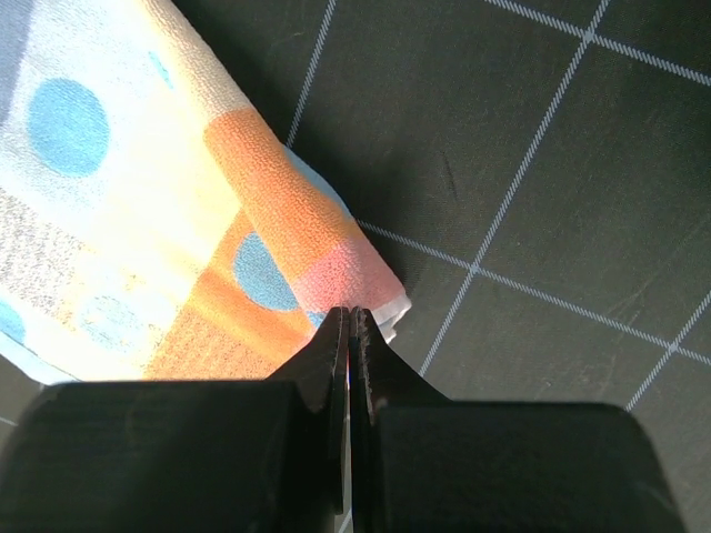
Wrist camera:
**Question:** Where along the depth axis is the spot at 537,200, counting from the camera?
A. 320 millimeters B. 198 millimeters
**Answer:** B

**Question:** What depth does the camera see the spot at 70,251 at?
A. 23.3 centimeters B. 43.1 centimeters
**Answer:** A

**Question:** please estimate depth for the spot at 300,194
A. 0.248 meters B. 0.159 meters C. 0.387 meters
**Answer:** B

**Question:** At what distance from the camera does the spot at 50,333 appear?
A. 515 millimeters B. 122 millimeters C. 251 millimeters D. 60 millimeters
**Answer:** C

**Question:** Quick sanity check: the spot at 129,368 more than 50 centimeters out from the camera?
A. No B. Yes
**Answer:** A

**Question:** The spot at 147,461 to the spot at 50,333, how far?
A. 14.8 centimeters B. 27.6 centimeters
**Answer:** B

